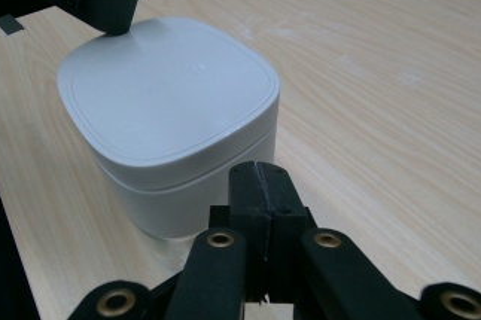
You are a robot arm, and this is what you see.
How wide is the lid, for grasping purposes in millimeters? No need to be exact. Digits only.
72
Estimate the distance between the camera and the lid. Give it in millimeters. No need to be exact. Digits only.
120
